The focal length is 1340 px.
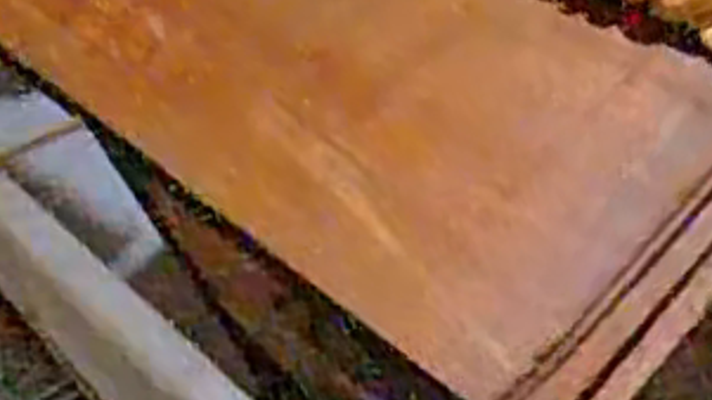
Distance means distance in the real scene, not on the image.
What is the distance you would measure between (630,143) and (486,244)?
4.84 inches

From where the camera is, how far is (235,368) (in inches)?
32.86

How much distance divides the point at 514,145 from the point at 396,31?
0.138 meters

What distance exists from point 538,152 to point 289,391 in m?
0.236

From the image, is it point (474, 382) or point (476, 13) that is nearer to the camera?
point (474, 382)

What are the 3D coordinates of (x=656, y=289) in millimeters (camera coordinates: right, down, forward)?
(192, 58, 852)

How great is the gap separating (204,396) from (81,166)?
0.649 feet

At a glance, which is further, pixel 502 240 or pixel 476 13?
pixel 476 13

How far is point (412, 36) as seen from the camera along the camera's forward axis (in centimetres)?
99.4

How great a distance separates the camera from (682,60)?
3.017 ft

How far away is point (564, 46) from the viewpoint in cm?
95.3

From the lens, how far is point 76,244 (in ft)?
2.933

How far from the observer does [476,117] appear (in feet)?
3.095

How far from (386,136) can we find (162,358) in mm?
221

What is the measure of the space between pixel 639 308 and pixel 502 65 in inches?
8.40

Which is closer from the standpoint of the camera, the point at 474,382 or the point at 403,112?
the point at 474,382

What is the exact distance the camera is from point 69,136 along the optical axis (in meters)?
0.960

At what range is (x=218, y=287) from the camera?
0.883 meters

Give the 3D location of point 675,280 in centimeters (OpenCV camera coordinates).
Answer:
(20.5, 5.2, 85.3)

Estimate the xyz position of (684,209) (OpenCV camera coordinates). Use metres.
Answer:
(0.215, 0.007, 0.868)

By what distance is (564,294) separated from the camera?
2.793 feet
